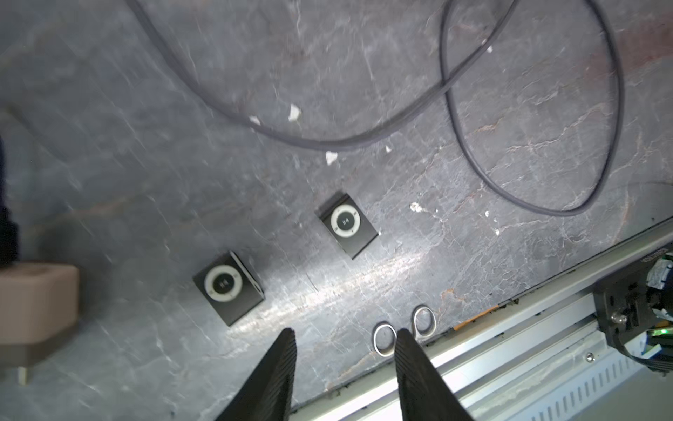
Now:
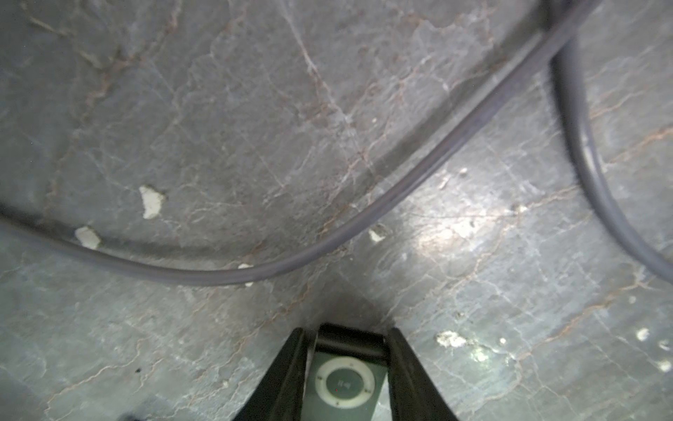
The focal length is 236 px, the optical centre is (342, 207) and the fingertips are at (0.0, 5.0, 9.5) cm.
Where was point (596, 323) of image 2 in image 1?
[470, 206]
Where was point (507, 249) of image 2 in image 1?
[436, 164]
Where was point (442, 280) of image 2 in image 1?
[413, 174]
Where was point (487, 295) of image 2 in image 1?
[430, 185]
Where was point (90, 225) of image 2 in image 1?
[258, 116]
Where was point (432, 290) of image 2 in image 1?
[408, 179]
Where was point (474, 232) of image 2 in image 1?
[424, 154]
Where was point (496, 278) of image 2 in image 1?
[433, 177]
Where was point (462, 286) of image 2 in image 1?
[420, 178]
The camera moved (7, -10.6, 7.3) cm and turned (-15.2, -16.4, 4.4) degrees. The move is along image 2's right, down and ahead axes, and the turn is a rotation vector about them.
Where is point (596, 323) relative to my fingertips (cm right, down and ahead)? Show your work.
In image 1: (470, 206)
Lens distortion: small
Corrected for the turn = (470, 206) rotated by (15.2, 16.4, -4.4) degrees = (584, 117)
Disparity in y = 117 - 323 = -206 px
Pixels from centre = 117 - 207 = -90 px
Depth = (focal length * move down - pixels from centre * move ahead) / disparity = (236 * (-10.6) - (-90) * 7.3) / (-206) = (-2501.6 - (-657)) / (-206) = -1844.6 / (-206) = 9.0 cm
Right of the camera: about 9.8 cm
Down from the camera: about 4.1 cm
Offset = (right, down, depth) - fingertips = (9.8, 4.1, 9.0) - (0.0, 5.0, 9.5) = (9.8, -0.9, -0.5) cm
Would closing now pinch that exact spot? no
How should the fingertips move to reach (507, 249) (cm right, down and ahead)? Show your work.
In image 1: (436, 164)
Lens distortion: small
Corrected for the turn = (436, 164) rotated by (15.2, 16.4, -4.4) degrees = (536, 65)
Disparity in y = 65 - 249 = -184 px
Pixels from centre = 65 - 207 = -142 px
Depth = (focal length * move down - pixels from centre * move ahead) / disparity = (236 * (-10.6) - (-142) * 7.3) / (-184) = (-2501.6 - (-1036.6)) / (-184) = -1465 / (-184) = 8.0 cm
Right of the camera = (x - centre x) * depth / focal length = (507 - 342) * 8.0 / 236 = 5.6 cm
Down from the camera = (y - centre y) * depth / focal length = (249 - 207) * 8.0 / 236 = 1.4 cm
Offset = (right, down, depth) - fingertips = (5.6, 1.4, 8.0) - (0.0, 5.0, 9.5) = (5.6, -3.6, -1.5) cm
Would closing now pinch that exact spot? no
